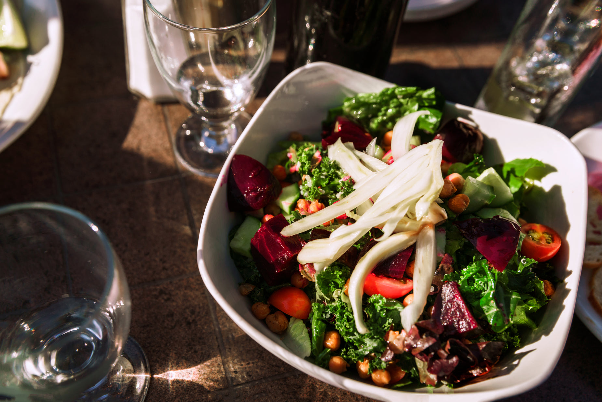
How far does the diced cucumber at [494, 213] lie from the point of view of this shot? 383 mm
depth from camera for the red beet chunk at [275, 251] 360 mm
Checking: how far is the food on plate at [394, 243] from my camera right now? 347 mm
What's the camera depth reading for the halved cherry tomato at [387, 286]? 353 mm
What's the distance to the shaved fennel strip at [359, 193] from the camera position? 365 mm
